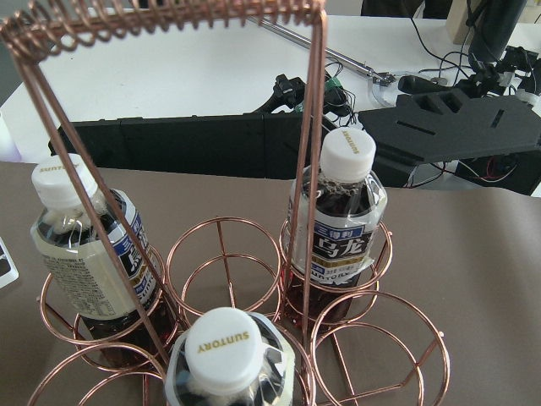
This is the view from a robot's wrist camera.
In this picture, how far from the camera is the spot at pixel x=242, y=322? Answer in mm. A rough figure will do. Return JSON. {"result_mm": 157}
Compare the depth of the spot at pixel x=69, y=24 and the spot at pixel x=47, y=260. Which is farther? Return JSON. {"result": "spot at pixel x=47, y=260"}
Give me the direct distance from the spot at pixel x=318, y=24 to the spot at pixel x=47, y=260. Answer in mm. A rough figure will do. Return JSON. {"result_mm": 201}
